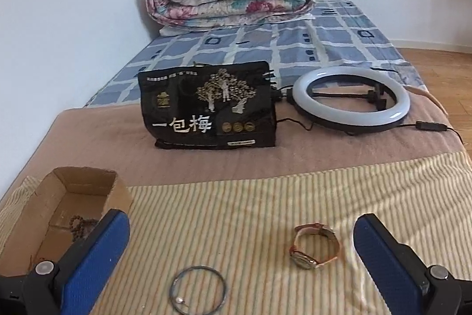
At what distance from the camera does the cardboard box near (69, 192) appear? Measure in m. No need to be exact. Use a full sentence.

The camera sees the cardboard box near (69, 192) at a depth of 0.44m.

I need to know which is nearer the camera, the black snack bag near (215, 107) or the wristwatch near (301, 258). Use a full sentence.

For the black snack bag near (215, 107) versus the wristwatch near (301, 258), closer to the camera is the wristwatch.

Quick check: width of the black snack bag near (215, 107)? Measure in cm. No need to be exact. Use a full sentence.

In reality, the black snack bag near (215, 107) is 15cm wide.

